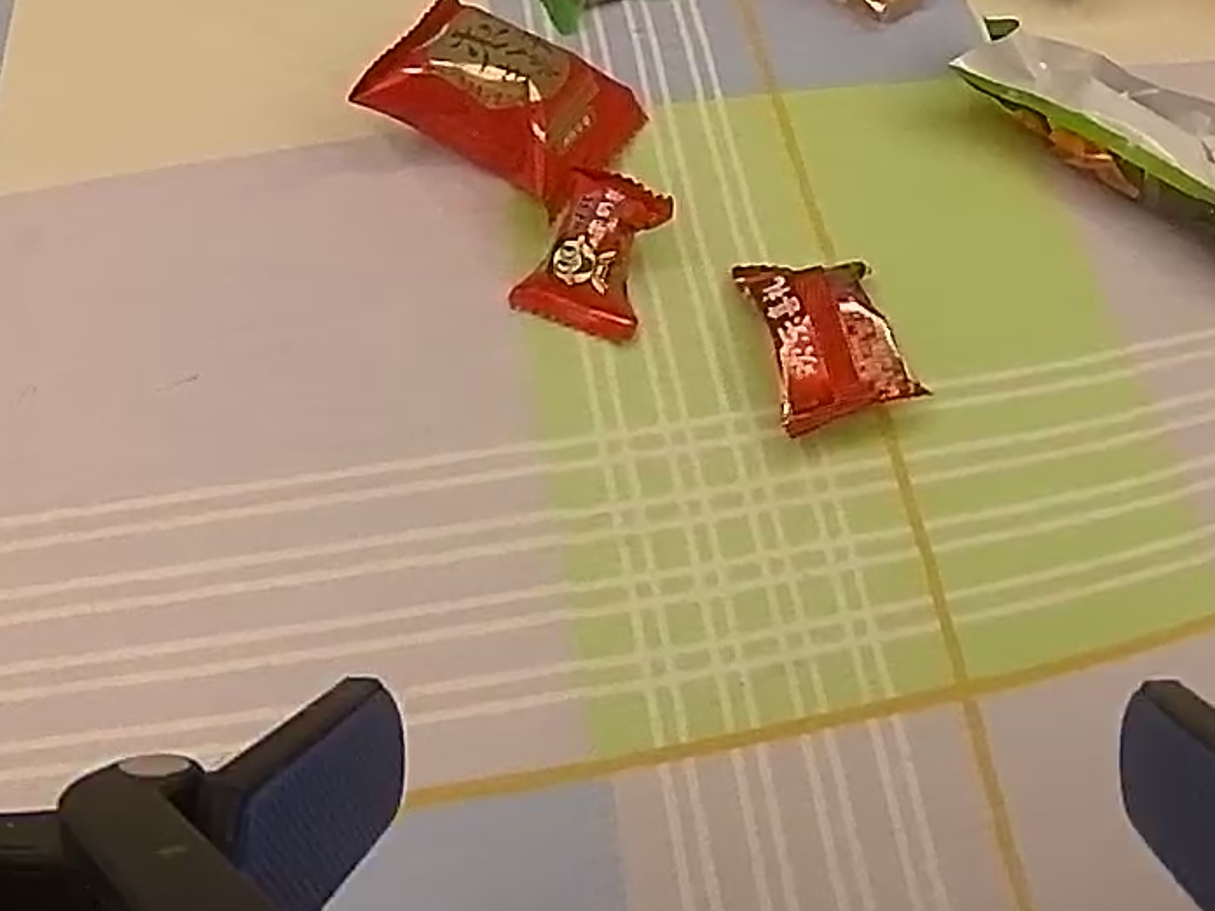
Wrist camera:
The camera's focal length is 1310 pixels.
Input: Would the red foil sweet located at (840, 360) get closer to the centre if the camera's view shifted left?
Output: no
Input: Which way does the small red candy located at (510, 100) slide in the picture if it's pulled away from the red foil sweet, right or left?
Output: left
Input: If the robot shifts sideways to the camera's left, does it go toward or away from the checkered cloth located at (63, 391)?
Output: toward
Input: After mirroring the image top-to-bottom, is the checkered cloth located at (63, 391) on the right or left side?
Output: left
